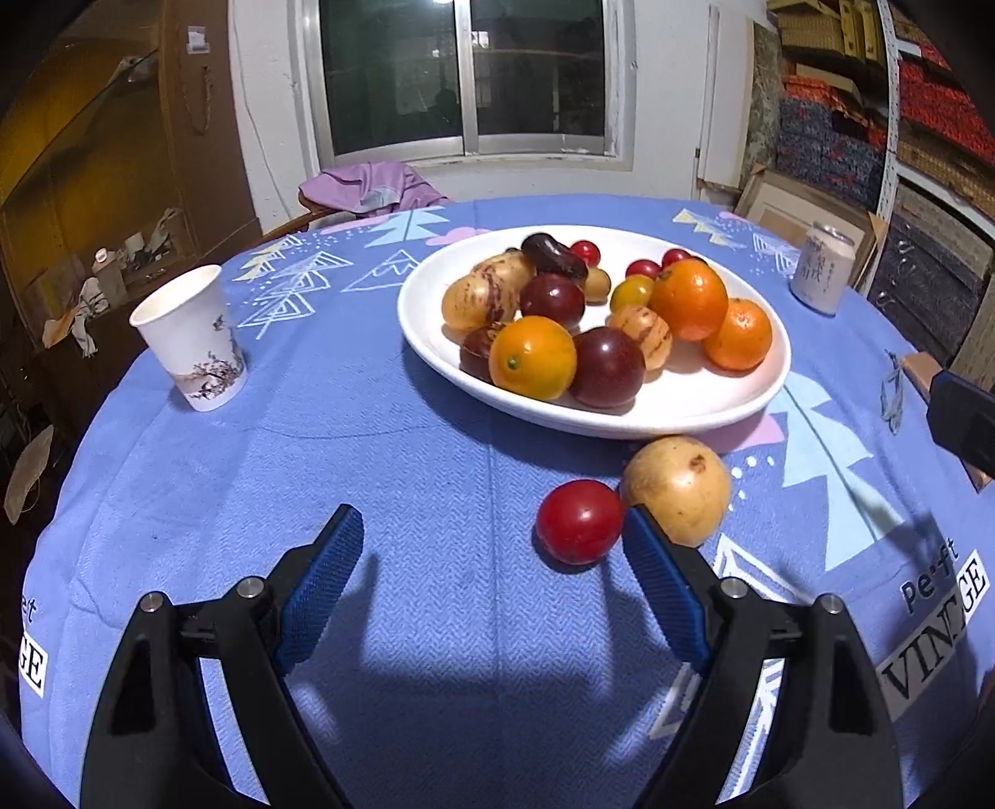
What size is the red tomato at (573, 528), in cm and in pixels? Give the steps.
Physical span ≈ 3.2 cm
Edges: (553, 556), (606, 485)
Apparent span = √((606 - 553)² + (556 - 485)²) = 89 px
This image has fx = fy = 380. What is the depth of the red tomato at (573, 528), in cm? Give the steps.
Depth = focal length · physical span / apparent span = 380 · 3.2 / 89 = 13.7 cm
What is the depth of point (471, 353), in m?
0.19
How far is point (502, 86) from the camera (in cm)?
100.8
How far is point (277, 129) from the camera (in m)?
0.88
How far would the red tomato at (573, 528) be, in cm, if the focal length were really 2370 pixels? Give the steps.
Depth = focal length · physical span / apparent span = 2370 · 3.2 / 89 = 85.2 cm
